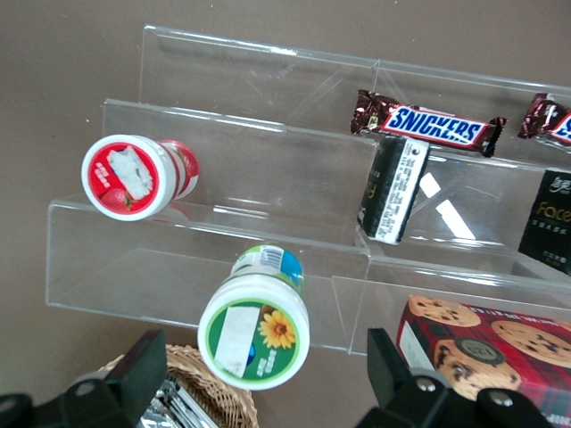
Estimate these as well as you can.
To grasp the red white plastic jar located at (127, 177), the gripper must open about 0.052 metres.
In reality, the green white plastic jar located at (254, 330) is 0.051 metres wide.
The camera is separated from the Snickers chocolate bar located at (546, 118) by 0.327 metres.
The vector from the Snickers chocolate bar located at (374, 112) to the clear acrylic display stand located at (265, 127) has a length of 0.115 metres.
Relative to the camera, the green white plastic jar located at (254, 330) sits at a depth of 0.163 metres.
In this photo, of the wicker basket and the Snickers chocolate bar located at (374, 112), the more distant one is the wicker basket.
